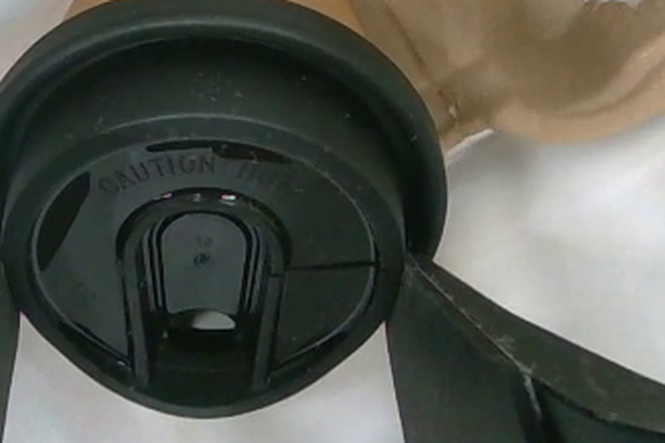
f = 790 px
### Find the true width of the black lid.
roughly 80 millimetres

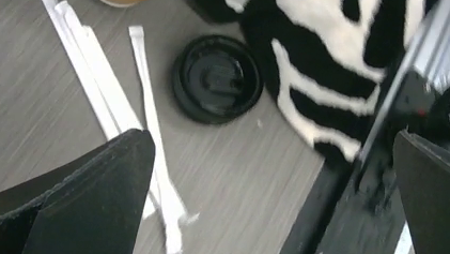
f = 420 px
### Find the true width of the lid @ (215,73).
roughly 90 millimetres

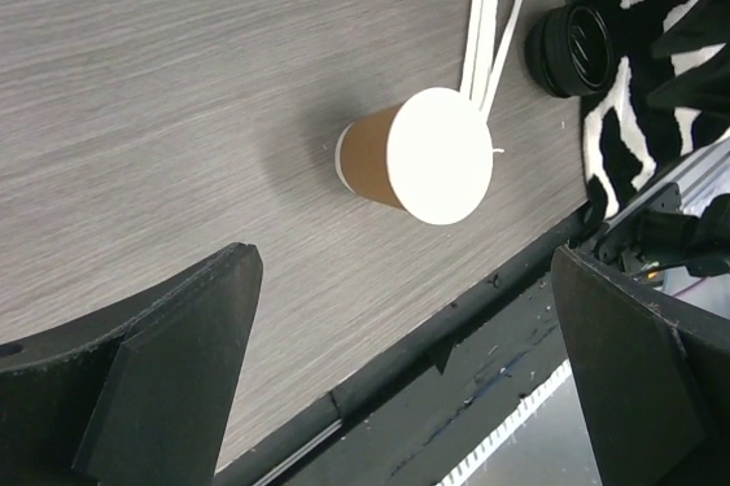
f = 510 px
### Find the true width of the tan paper cup @ (416,156).
roughly 102 millimetres

